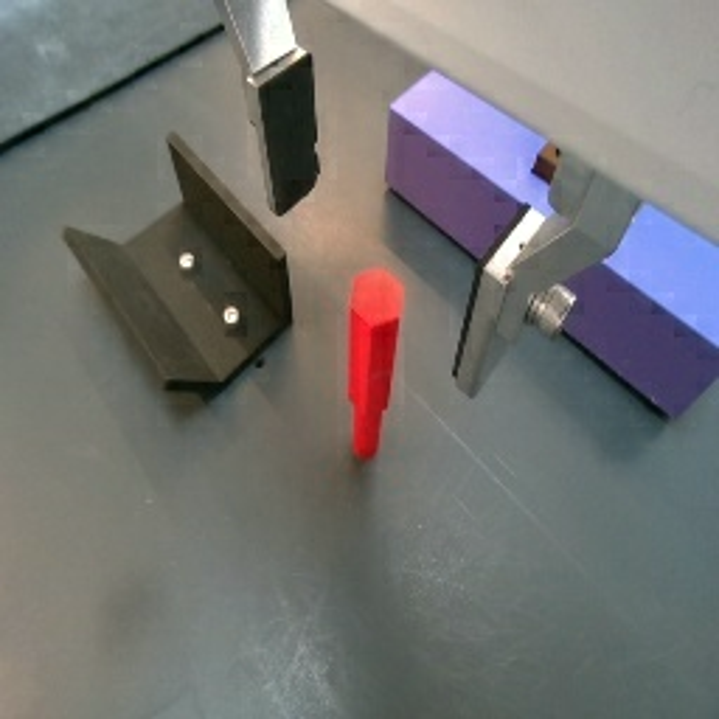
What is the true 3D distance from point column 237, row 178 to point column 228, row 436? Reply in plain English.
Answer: The segment joining point column 237, row 178 and point column 228, row 436 has a length of 0.173 m.
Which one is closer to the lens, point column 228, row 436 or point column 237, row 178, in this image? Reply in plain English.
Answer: Between point column 228, row 436 and point column 237, row 178, the one that comes first in depth is point column 228, row 436.
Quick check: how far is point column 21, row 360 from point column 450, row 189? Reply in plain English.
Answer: As the crow flies, point column 21, row 360 to point column 450, row 189 is 0.291 m.
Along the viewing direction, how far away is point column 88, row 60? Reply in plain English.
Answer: As far as I can tell, point column 88, row 60 is 0.384 m from the camera.
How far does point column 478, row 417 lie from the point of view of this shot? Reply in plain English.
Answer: The z-distance from the camera to point column 478, row 417 is 0.262 m.
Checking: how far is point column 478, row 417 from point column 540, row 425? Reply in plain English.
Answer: In the real scene, point column 478, row 417 and point column 540, row 425 are separated by 0.037 m, point to point.
